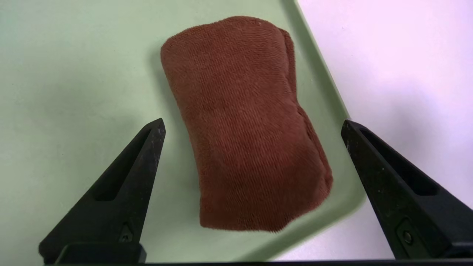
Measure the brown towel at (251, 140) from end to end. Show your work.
Actual size ≈ 12.2 cm
Edge pixels: (223, 20), (273, 231)
Size in pixels = √((273 - 223)² + (231 - 20)²) = 217 px
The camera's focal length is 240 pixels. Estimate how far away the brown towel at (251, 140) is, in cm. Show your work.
Depth = focal length × actual size / size in pixels = 240 × 12.2 / 217 = 13.5 cm
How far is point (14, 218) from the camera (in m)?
0.158
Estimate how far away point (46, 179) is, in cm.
16.3
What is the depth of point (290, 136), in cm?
12.8
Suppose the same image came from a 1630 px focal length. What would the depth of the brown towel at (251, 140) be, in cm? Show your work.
Depth = focal length × actual size / size in pixels = 1630 × 12.2 / 217 = 91.6 cm
